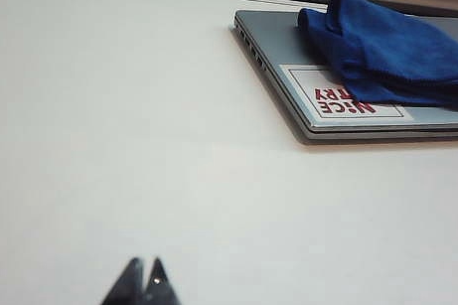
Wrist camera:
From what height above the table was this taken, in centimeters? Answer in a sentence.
The camera is 22.1 centimetres above the table.
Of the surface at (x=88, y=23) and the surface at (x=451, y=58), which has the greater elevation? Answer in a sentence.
The one that's higher is the surface at (x=451, y=58).
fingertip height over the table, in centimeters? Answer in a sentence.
The tool tip's height over the table is 13.7 centimetres.
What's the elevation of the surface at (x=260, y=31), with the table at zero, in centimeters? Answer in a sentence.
Measured up from the table, the surface at (x=260, y=31) is at 2.3 centimetres.
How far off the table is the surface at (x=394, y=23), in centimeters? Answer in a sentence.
Measured up from the table, the surface at (x=394, y=23) is at 4.7 centimetres.
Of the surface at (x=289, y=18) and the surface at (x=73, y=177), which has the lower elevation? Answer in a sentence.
The one that's lower is the surface at (x=73, y=177).
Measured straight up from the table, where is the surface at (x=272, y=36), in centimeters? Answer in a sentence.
The surface at (x=272, y=36) is 2.3 centimetres above the table.
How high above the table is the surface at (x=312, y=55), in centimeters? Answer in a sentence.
The surface at (x=312, y=55) is 2.2 centimetres above the table.
